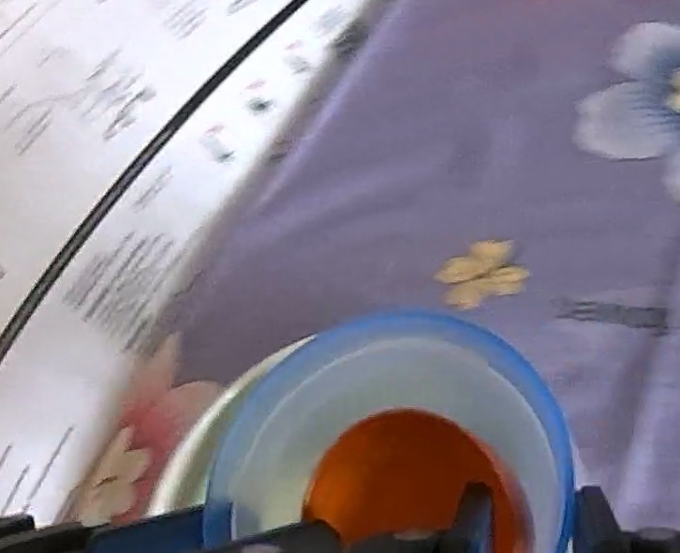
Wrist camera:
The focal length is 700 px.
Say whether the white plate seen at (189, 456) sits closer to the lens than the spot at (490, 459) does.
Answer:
no
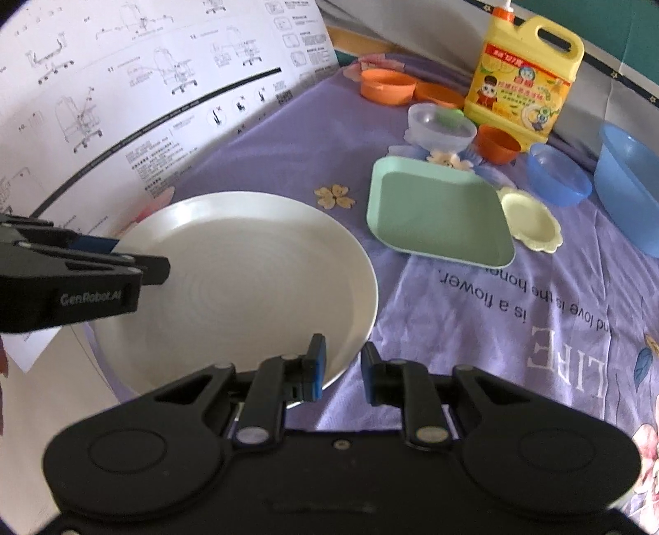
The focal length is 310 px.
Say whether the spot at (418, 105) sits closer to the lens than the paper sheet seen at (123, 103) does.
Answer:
no
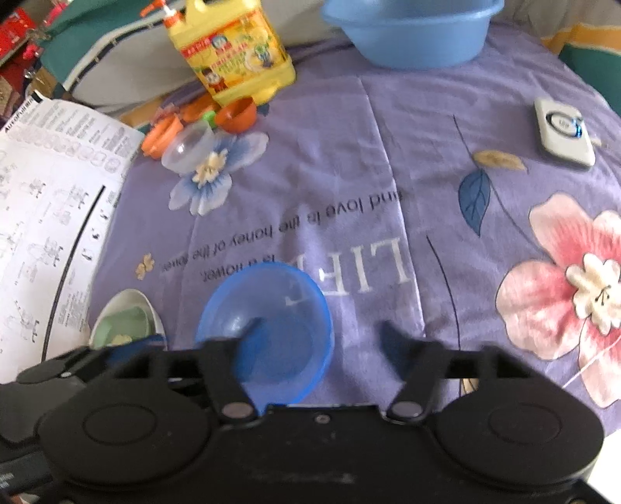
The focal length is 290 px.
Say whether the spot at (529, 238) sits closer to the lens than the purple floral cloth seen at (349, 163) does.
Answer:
yes
